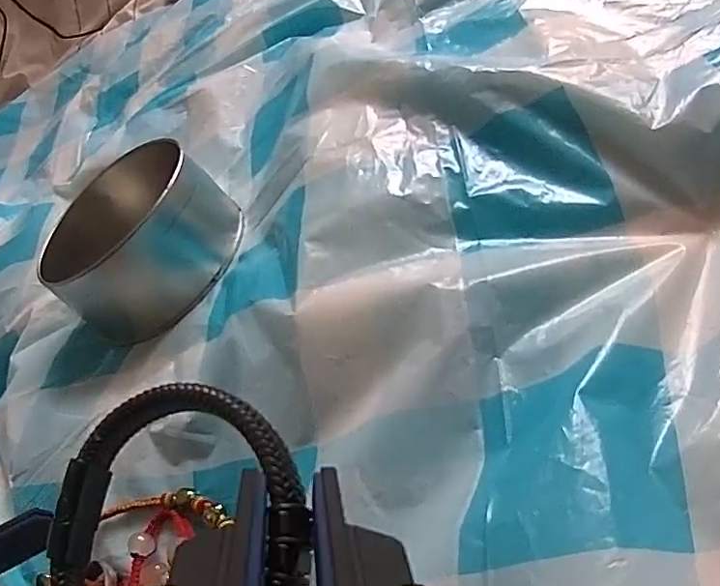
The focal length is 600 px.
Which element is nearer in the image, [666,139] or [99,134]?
[666,139]

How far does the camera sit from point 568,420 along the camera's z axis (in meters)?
0.143

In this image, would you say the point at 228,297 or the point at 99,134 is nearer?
the point at 228,297

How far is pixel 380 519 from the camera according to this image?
15.5 cm

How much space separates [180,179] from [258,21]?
0.724 ft

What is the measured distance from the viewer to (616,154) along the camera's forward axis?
0.184 meters

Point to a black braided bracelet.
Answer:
(190, 432)

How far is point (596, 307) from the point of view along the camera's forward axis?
16.1 centimetres

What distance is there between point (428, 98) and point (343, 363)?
11.8cm

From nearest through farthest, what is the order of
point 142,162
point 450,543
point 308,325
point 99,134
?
point 450,543 → point 308,325 → point 142,162 → point 99,134

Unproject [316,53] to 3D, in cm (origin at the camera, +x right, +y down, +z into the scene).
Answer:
(-2.1, -13.1, 30.8)

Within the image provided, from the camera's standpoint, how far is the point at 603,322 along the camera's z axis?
15.6cm

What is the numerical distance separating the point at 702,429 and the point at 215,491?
157 mm

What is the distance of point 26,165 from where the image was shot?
577 millimetres

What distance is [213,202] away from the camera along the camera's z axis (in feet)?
0.904

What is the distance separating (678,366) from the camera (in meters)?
0.135

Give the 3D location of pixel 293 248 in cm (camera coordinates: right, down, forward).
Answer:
(-2.5, -1.7, 22.5)

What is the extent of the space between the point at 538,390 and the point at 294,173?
0.153m
